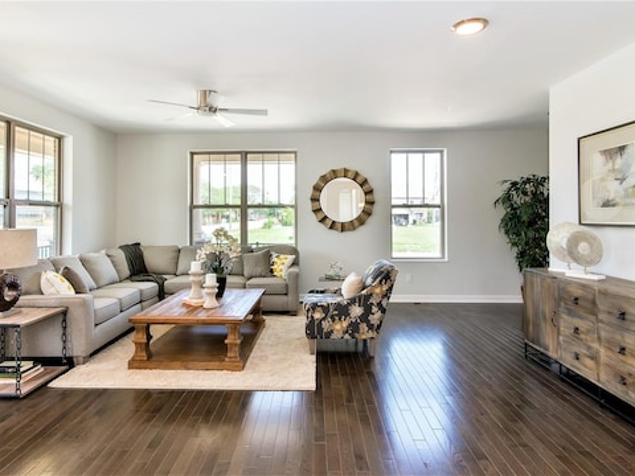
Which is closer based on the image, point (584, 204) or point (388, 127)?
point (584, 204)

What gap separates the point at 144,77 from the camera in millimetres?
3677

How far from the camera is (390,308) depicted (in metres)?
5.92

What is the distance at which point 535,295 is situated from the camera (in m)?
3.70

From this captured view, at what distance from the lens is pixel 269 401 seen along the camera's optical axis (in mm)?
2815

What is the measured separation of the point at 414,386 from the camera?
10.4 ft

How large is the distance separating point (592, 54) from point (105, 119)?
5.53m

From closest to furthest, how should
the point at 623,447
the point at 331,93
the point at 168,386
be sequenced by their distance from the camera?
the point at 623,447
the point at 168,386
the point at 331,93

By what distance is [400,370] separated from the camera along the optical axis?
11.4 ft

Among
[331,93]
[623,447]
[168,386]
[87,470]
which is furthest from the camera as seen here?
[331,93]

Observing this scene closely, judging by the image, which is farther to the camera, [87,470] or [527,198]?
[527,198]

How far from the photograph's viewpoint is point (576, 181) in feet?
12.9

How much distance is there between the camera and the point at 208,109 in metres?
4.03

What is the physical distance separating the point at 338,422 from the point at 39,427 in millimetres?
1889

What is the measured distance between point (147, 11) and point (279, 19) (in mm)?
868

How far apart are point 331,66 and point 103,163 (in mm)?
4168

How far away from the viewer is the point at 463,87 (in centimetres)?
421

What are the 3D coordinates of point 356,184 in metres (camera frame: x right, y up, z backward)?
(0.61, 0.85, -6.32)

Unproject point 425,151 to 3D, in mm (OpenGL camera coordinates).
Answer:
(1723, 1397, -6488)

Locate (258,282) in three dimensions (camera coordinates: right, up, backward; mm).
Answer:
(-819, -610, -5373)

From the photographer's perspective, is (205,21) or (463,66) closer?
(205,21)

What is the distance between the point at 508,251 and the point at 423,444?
4773 mm

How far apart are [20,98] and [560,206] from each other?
5.85 m
